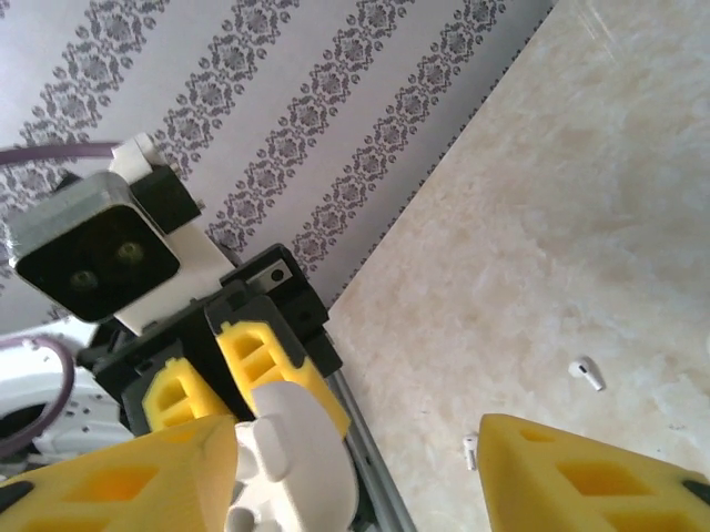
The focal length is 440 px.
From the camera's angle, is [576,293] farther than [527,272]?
No

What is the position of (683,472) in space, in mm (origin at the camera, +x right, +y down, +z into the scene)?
(50, 31, 66)

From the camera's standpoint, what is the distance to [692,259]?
354mm

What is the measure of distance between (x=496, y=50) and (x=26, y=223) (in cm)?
78.2

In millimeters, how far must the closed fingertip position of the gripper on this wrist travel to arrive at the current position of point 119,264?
110

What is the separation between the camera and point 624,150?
45.4 cm

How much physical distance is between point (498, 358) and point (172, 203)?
1.254 feet

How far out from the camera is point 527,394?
0.411 meters

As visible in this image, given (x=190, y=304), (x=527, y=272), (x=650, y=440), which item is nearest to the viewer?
(x=190, y=304)

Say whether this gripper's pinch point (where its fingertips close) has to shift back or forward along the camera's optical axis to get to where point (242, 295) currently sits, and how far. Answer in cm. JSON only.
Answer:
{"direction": "forward", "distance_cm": 8.4}

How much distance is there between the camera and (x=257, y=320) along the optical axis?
16.3cm

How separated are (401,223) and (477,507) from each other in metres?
0.441

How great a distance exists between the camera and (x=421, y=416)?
0.500 m

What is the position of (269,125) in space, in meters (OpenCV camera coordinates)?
(-0.134, -0.225, 0.675)

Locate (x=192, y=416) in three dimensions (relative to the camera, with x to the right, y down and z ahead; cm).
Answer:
(-5.6, 5.0, 14.9)

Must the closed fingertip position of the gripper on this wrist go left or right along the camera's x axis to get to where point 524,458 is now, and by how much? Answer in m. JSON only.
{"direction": "right", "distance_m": 0.027}

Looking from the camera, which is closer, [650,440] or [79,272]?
[79,272]

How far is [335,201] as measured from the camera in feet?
2.499

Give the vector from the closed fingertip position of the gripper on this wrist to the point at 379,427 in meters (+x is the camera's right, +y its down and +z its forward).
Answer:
(0.030, 0.159, 0.448)

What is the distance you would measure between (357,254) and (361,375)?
0.268 m

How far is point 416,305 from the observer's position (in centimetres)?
59.7

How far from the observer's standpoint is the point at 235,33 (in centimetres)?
60.8

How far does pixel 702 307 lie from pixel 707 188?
0.365 ft

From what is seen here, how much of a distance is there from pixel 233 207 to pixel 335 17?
1.078ft

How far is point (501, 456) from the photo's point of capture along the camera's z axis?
0.261 feet

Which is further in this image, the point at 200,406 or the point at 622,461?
the point at 200,406

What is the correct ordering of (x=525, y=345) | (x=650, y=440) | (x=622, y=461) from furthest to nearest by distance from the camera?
1. (x=525, y=345)
2. (x=650, y=440)
3. (x=622, y=461)
